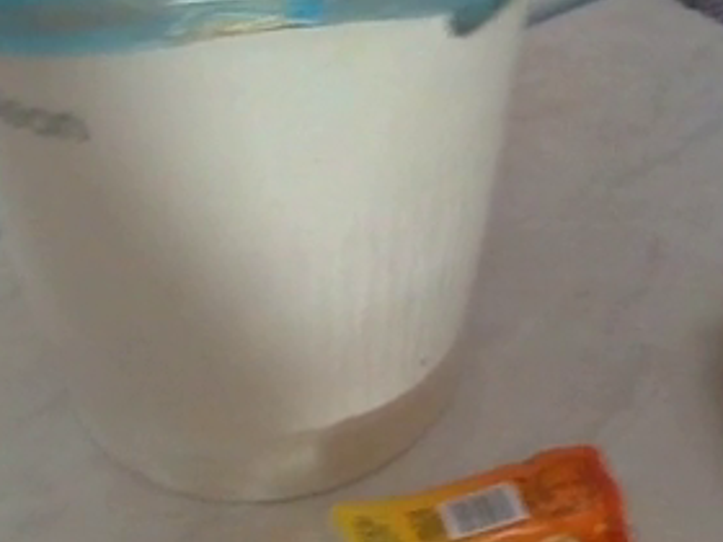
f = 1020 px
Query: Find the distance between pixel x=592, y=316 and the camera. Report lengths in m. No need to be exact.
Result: 0.60 meters
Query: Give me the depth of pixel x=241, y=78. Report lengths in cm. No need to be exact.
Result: 31 centimeters
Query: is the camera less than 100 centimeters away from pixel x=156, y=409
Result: yes
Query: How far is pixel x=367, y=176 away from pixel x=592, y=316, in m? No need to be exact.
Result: 0.27 meters
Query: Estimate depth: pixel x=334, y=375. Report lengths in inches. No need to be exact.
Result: 17 inches
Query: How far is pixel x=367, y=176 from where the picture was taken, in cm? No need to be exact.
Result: 37 centimeters
